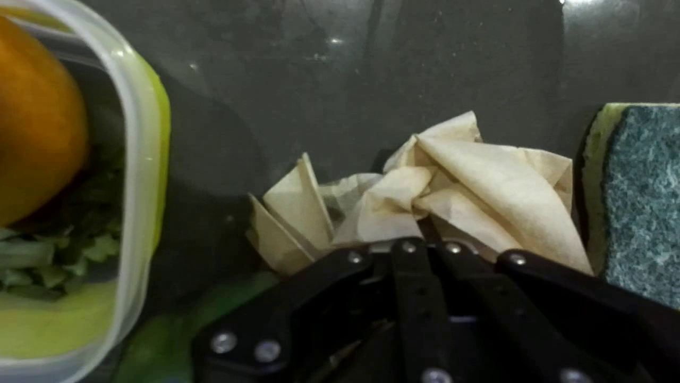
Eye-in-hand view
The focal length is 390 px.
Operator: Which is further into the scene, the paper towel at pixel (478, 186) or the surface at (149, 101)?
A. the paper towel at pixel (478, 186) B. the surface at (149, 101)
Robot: A. the paper towel at pixel (478, 186)
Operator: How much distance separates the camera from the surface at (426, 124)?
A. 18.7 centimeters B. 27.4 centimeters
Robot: A. 18.7 centimeters
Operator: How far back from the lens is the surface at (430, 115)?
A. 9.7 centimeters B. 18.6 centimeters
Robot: B. 18.6 centimeters
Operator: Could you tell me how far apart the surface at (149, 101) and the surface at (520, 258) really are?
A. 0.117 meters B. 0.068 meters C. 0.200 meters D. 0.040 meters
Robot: A. 0.117 meters
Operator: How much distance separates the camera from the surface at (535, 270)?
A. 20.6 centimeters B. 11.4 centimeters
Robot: B. 11.4 centimeters
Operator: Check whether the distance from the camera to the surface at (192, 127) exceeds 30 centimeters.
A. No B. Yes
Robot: A. No
